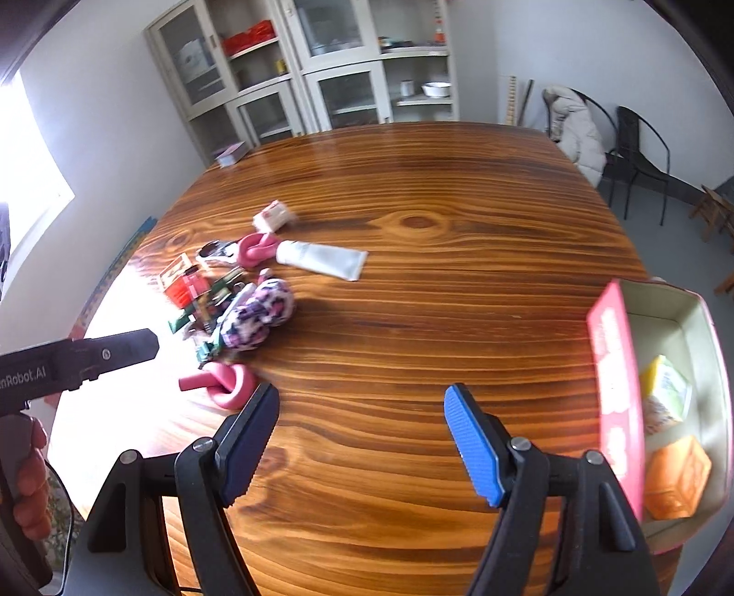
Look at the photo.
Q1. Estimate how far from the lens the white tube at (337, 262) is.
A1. Looking through the camera, the white tube at (337, 262) is about 314 mm away.

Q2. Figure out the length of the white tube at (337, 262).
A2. The estimate for the length of the white tube at (337, 262) is 103 mm.

